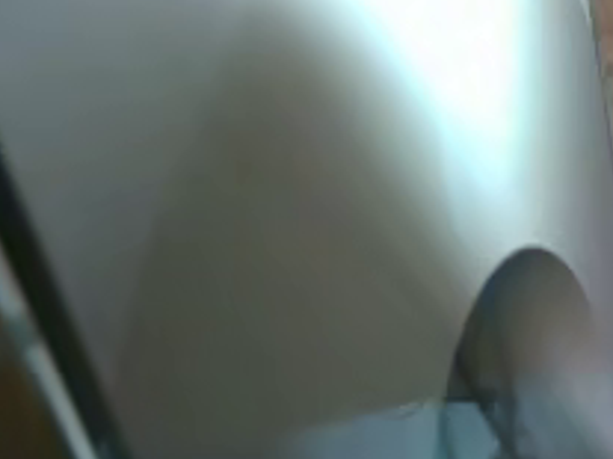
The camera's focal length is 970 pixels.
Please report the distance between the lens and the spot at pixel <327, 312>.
78 millimetres

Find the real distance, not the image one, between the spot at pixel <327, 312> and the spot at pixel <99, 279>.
19 millimetres

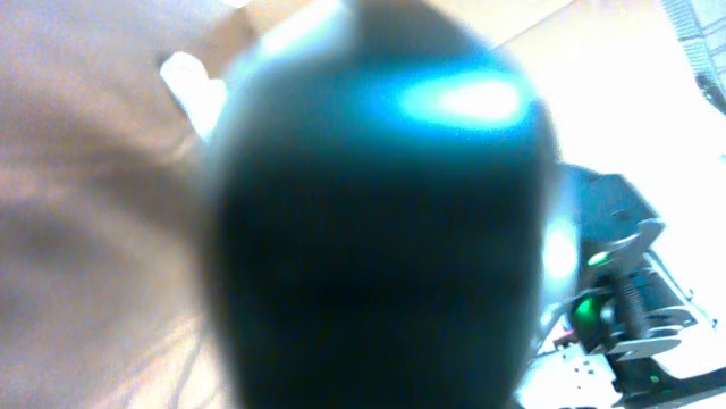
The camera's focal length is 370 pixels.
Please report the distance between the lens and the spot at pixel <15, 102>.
328 millimetres

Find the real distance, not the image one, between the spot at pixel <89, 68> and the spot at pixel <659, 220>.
543 millimetres

